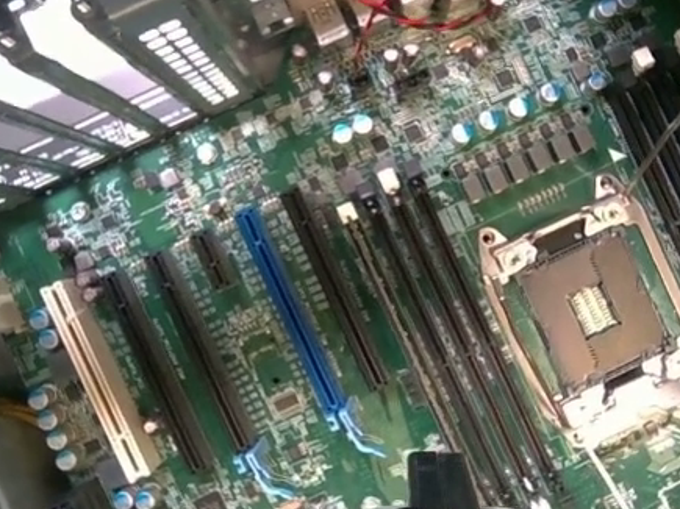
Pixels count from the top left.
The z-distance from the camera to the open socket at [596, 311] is 25.7 centimeters.
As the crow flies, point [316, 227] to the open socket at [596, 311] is 12.5 centimeters.
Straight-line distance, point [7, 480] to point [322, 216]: 16.0 centimeters.
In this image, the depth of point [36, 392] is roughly 26.2 centimeters.
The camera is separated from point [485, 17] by 25.8 centimeters.
